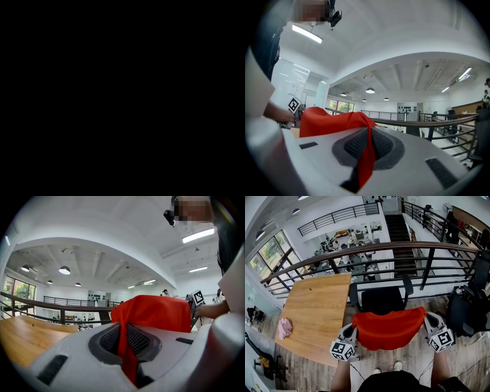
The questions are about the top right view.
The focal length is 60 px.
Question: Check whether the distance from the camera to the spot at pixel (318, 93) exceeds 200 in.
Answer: no

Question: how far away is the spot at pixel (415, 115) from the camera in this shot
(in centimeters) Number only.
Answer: 596.5

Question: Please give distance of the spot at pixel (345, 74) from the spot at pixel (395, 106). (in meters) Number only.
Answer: 6.221

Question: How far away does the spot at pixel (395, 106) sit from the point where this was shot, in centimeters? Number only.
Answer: 644.3

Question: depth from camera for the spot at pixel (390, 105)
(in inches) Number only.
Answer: 261.2

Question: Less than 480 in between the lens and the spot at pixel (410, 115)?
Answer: yes

